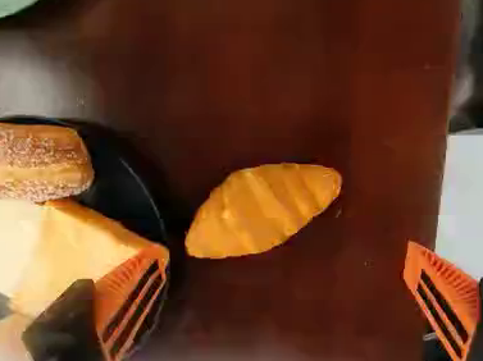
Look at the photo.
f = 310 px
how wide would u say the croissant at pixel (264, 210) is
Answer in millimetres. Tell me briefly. The width of the croissant at pixel (264, 210) is 67 mm.
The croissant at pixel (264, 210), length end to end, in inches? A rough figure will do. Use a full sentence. The true length of the croissant at pixel (264, 210), not its pixel size, is 5 in.
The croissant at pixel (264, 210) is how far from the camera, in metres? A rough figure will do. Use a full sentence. The camera sees the croissant at pixel (264, 210) at a depth of 0.23 m.
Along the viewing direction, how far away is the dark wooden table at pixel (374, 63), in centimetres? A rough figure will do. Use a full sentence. From the viewpoint of this photo, the dark wooden table at pixel (374, 63) is 25 cm away.
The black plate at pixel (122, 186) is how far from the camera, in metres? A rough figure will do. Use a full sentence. Seen from the camera, the black plate at pixel (122, 186) lies at a depth of 0.28 m.
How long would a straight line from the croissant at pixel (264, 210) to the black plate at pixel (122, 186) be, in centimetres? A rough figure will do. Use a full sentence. The distance of the croissant at pixel (264, 210) from the black plate at pixel (122, 186) is about 14 cm.
